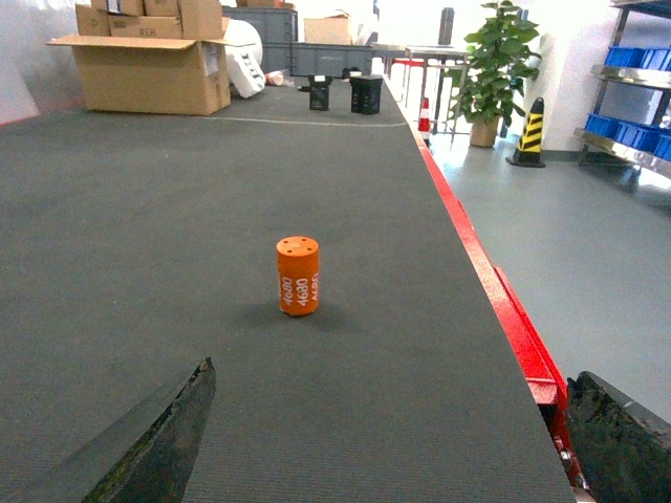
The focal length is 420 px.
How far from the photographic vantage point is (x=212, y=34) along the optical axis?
1495mm

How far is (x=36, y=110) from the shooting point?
1.466 meters

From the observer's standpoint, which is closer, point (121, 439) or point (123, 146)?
point (121, 439)

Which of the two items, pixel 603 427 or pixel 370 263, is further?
pixel 370 263

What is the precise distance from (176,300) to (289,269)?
152 millimetres

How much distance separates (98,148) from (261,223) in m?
0.679

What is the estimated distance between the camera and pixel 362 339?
438 mm

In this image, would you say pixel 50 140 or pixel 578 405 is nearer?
pixel 578 405

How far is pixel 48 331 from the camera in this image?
0.435m

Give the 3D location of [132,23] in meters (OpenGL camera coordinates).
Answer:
(-0.707, 0.812, -1.426)

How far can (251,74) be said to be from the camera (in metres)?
1.966

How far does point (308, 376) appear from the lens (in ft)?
1.272

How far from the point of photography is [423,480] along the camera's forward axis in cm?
30.3

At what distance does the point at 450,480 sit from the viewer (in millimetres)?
304

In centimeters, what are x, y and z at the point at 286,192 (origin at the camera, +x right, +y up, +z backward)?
(-10.7, 13.8, -84.3)

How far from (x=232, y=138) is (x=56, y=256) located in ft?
2.434

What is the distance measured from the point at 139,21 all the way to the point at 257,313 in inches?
55.95

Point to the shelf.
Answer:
(631, 153)

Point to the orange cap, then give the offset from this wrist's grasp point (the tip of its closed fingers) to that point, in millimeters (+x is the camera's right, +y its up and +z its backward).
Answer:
(298, 277), offset (-53, 6, -341)
